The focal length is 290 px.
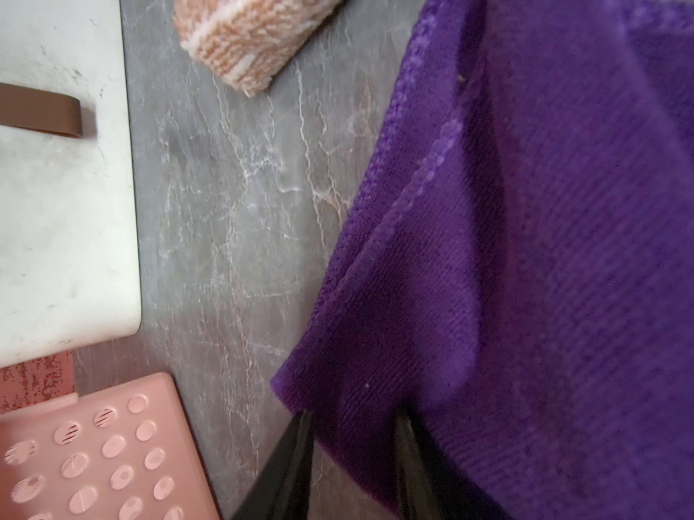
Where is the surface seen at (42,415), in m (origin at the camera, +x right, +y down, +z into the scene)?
(-0.145, 0.069, 0.143)

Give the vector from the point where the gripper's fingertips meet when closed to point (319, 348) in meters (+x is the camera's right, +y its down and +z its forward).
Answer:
(-0.012, -0.021, 0.008)

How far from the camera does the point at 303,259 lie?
4.66 inches

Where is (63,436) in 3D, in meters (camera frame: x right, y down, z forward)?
(-0.136, 0.079, 0.144)

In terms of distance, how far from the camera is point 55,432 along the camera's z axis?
0.143 meters

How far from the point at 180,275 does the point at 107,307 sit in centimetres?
6.6

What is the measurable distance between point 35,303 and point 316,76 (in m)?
0.200

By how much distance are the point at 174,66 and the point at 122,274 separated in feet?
0.431

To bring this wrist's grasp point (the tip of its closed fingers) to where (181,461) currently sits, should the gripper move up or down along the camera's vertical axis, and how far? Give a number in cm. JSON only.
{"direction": "down", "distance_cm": 5.9}

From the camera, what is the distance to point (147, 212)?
19.8 centimetres

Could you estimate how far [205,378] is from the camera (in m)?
0.171

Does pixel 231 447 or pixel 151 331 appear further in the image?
pixel 151 331

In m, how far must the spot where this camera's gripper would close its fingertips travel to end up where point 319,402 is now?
0.017

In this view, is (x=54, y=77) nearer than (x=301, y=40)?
No

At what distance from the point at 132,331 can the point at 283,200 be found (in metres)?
0.174

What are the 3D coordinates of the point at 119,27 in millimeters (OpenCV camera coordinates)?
(-152, -146, 198)

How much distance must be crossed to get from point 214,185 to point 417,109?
0.111m

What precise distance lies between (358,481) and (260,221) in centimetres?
10.2

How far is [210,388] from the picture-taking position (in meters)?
0.169

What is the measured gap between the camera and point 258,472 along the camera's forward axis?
0.149 m

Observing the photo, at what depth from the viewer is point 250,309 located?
0.142 meters

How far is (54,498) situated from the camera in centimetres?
13.1

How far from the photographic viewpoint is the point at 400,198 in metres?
0.087

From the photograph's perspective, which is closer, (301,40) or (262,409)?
(301,40)

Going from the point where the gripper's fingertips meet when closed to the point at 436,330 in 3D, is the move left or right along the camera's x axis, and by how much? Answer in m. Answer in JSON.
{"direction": "right", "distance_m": 0.023}

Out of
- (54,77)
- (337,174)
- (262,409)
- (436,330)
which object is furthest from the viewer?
(54,77)

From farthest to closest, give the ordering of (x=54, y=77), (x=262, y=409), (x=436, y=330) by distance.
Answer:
(x=54, y=77), (x=262, y=409), (x=436, y=330)
